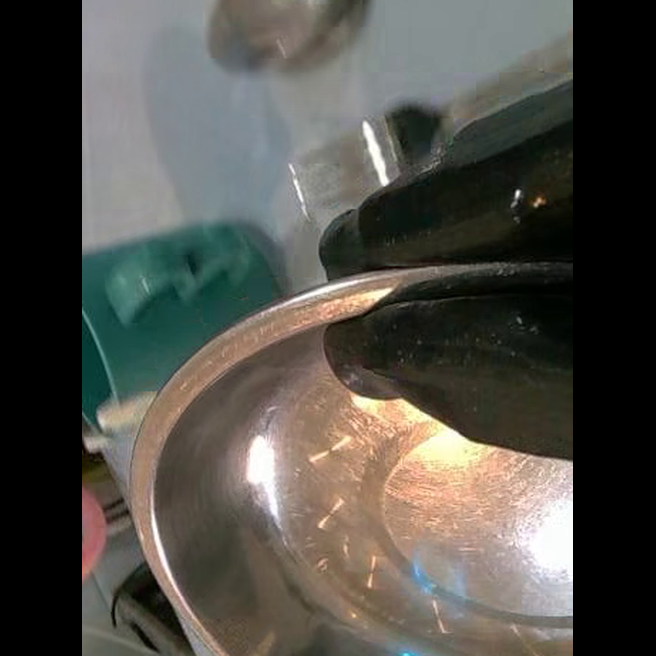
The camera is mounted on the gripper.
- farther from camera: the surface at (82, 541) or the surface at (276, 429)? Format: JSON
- {"result": "surface at (82, 541)"}
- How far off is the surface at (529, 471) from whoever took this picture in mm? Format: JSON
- {"result_mm": 126}
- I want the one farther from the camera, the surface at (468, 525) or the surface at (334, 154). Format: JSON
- {"result": "surface at (334, 154)"}
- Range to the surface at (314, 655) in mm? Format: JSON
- {"result_mm": 165}
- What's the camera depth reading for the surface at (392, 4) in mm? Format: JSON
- {"result_mm": 170}
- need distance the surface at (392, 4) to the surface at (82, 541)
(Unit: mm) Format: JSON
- {"result_mm": 570}
